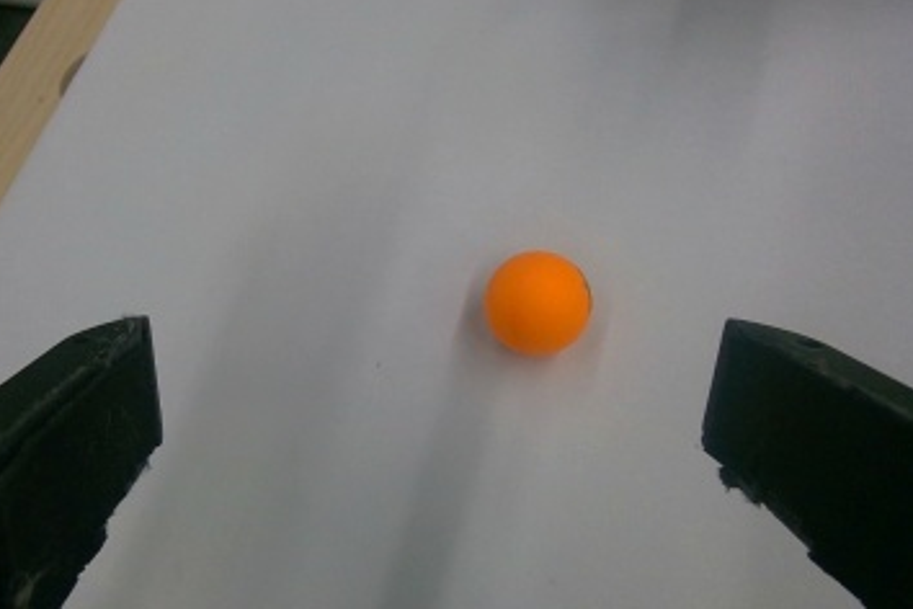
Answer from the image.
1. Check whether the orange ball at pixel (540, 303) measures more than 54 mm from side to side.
no
